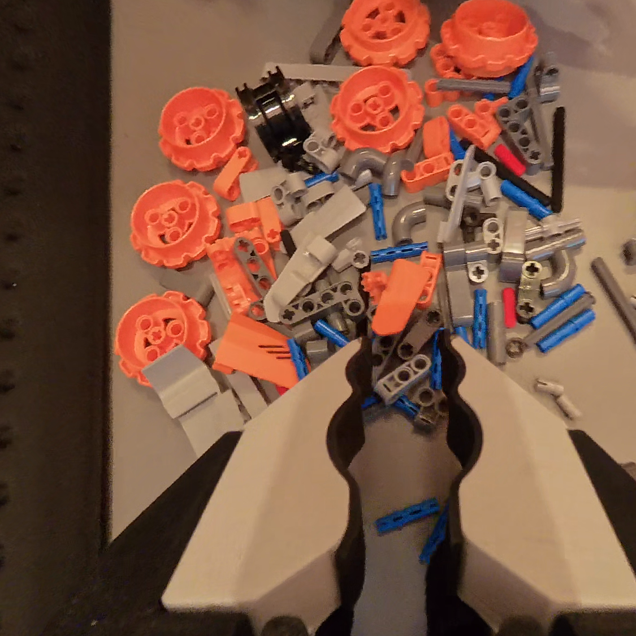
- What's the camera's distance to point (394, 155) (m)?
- 0.197 metres.
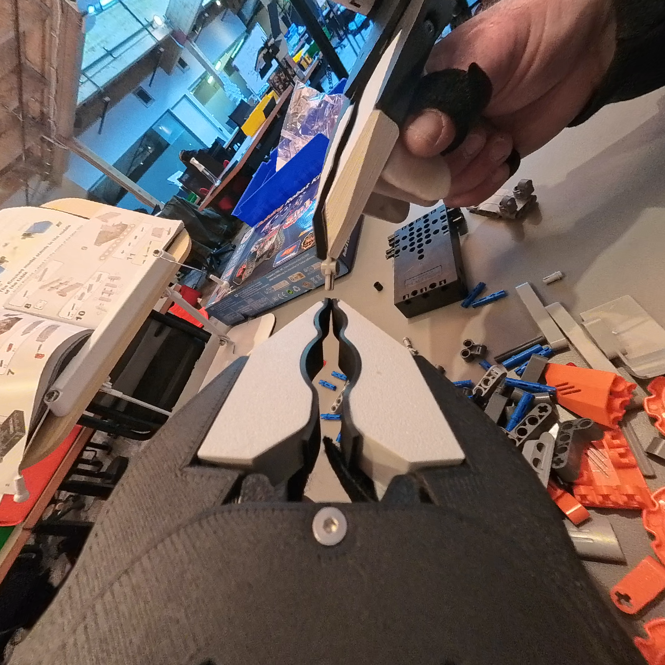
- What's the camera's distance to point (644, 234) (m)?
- 0.170 metres.
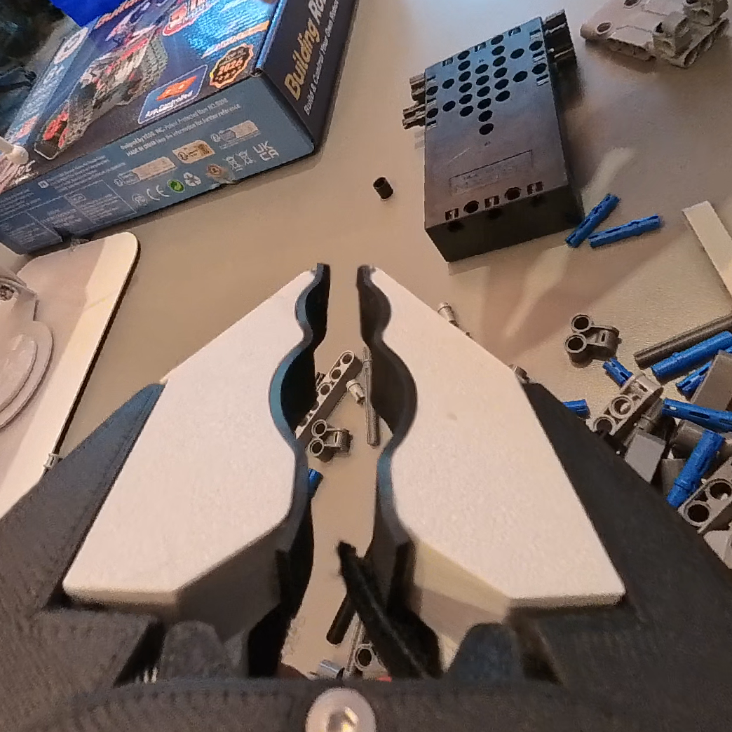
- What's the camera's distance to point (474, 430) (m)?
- 0.087 metres.
